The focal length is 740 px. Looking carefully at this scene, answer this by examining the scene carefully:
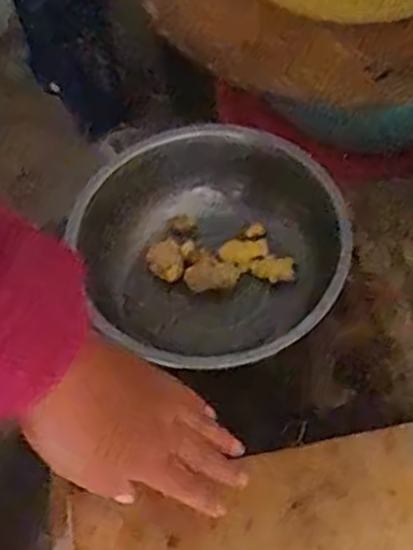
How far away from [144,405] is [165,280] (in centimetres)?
22.5

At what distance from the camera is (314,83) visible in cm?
79.1

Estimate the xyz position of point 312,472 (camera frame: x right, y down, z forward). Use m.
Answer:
(0.079, 0.147, 0.538)

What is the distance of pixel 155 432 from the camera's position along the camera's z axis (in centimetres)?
47.2

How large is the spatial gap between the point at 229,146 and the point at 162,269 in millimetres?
125

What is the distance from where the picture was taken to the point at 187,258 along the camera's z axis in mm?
677

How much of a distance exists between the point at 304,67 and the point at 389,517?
0.48 metres

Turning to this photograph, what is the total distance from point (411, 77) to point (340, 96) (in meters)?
0.09

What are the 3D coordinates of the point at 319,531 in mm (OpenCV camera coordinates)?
(82, 186, 519)

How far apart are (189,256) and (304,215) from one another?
0.362ft

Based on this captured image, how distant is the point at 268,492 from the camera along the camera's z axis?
534 millimetres

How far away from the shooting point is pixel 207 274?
0.68 metres

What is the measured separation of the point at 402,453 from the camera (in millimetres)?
539

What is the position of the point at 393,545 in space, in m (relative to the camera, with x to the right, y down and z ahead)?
(0.134, 0.194, 0.510)

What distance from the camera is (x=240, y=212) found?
695 millimetres

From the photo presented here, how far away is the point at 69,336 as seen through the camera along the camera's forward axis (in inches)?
15.89

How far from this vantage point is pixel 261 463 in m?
0.54

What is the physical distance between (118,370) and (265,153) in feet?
0.91
